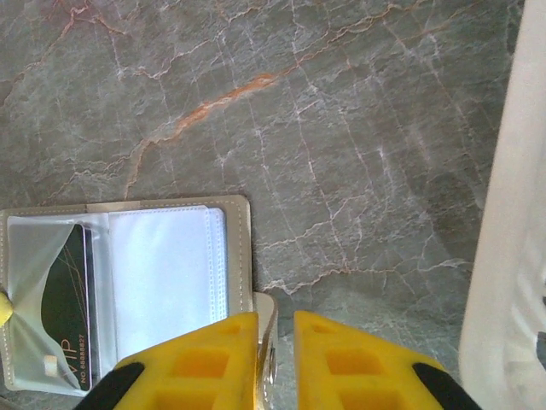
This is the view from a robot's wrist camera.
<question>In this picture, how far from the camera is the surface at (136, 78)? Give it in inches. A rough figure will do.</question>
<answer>7 in</answer>
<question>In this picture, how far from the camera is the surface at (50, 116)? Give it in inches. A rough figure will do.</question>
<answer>8 in</answer>
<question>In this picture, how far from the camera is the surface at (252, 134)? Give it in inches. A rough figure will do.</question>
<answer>6 in</answer>
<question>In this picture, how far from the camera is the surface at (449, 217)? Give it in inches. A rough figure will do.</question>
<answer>4 in</answer>
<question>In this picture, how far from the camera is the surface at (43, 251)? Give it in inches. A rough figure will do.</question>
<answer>7 in</answer>
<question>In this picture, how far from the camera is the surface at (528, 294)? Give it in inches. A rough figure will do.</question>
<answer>3 in</answer>
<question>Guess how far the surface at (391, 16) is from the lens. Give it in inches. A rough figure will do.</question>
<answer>5 in</answer>
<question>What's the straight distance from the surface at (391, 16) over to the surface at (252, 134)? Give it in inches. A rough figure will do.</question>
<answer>3 in</answer>
